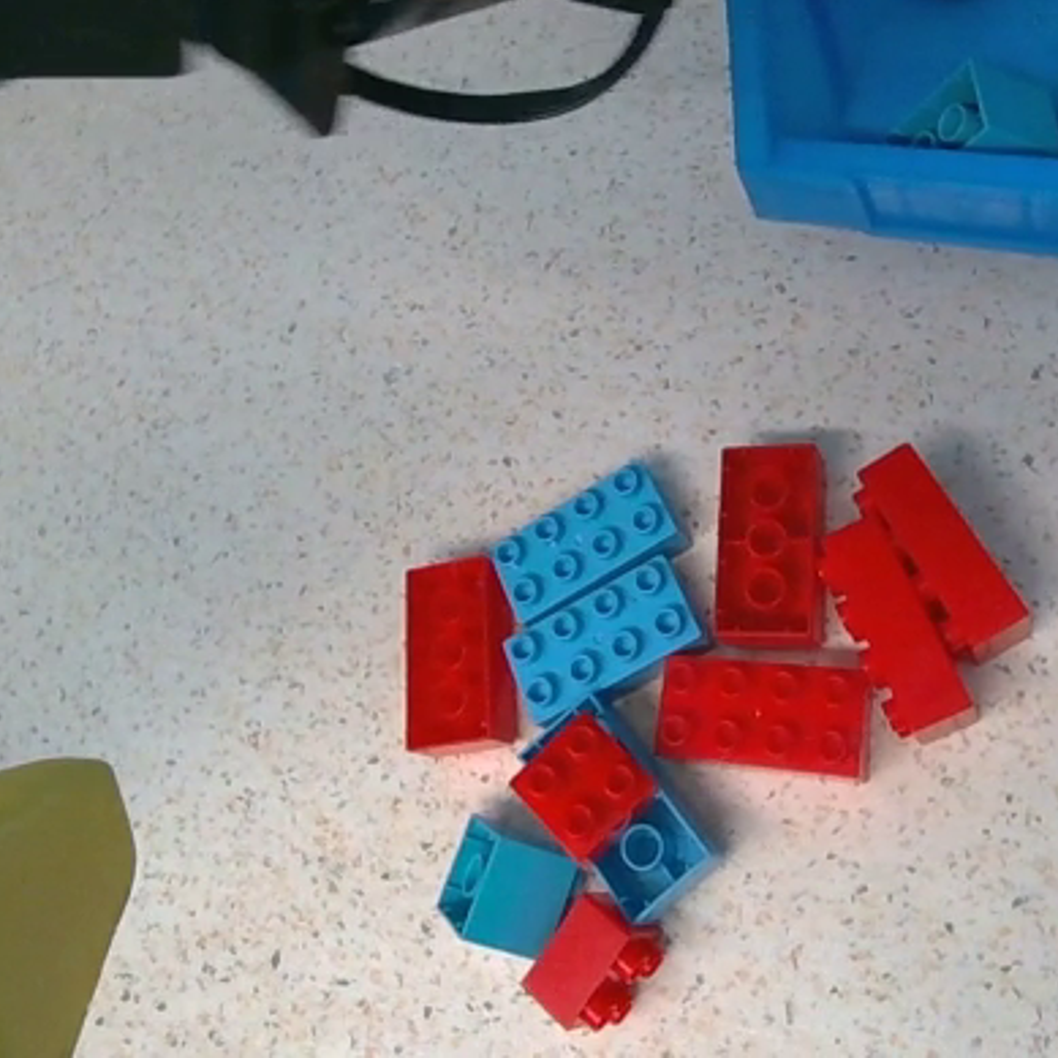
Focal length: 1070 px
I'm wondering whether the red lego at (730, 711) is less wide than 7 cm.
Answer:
yes
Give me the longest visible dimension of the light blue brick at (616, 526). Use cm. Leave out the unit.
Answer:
6.3
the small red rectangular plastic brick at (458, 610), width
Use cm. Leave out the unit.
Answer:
3.5
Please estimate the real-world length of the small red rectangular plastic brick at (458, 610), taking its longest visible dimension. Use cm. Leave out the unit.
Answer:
6.5
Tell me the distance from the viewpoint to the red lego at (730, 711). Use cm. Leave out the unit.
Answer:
32.8
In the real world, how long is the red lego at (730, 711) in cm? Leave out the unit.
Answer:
6.4
